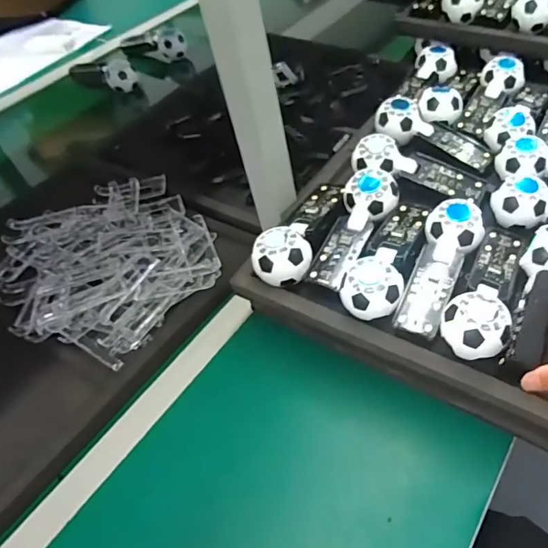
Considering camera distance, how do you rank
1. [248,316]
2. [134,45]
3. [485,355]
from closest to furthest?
[485,355] → [248,316] → [134,45]

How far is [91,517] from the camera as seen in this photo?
1.560 feet

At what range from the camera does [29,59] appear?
51.16 inches

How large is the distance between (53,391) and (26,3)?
4.325 feet

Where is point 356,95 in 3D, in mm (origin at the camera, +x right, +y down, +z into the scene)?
(165, -335, 890)

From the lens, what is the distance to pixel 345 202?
556 millimetres

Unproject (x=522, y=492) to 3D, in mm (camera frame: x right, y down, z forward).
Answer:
(586, 517, 969)

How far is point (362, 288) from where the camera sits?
0.441 m

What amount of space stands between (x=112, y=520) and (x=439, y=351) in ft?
1.204

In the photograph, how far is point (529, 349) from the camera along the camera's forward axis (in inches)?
14.84

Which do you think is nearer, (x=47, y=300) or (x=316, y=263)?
(x=316, y=263)

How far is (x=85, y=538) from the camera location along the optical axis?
46.4cm

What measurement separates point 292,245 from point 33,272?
0.432 metres

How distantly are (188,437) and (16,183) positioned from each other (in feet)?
2.922

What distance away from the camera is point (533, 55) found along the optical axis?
72.1cm

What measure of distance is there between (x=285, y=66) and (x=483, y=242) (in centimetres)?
67.9

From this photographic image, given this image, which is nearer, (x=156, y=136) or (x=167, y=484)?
(x=167, y=484)

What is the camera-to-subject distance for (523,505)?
95.6 cm

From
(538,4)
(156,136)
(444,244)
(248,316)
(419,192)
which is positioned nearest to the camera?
(444,244)

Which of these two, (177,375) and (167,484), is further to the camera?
(177,375)

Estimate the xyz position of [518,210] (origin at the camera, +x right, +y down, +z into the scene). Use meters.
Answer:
(0.278, -0.071, 0.491)

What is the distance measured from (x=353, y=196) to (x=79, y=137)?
4.071 feet

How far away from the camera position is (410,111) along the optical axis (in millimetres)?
626
